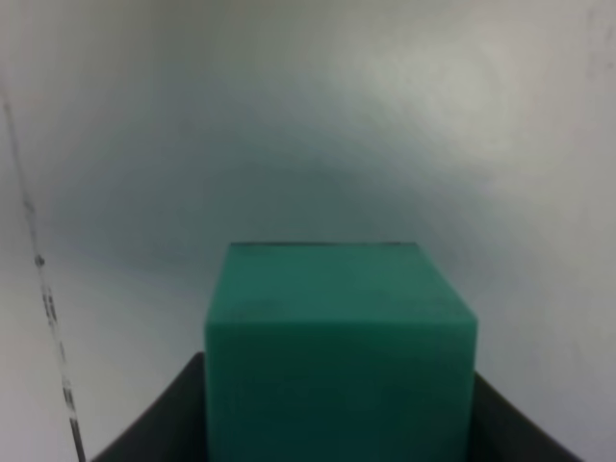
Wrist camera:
Query: Looking at this photo, what's the depth of the surface at (504, 310)?
Result: about 19 cm
Query: What's the camera depth reading for the surface at (323, 131)?
Result: about 17 cm
Query: Give me the depth of the surface at (485, 199).
Result: about 18 cm
Query: how far between the teal cube at (340, 346) and the surface at (398, 88)
Result: about 10 cm
Query: The teal cube at (340, 346) and the surface at (398, 88): which one is nearer to the camera?
Result: the teal cube at (340, 346)
Query: Is the surface at (496, 434) in excess of 3.7 cm from the lens? Answer yes or no.
Result: yes
Query: More than 40 cm between the camera and the surface at (28, 195)? Answer yes or no.
Result: no
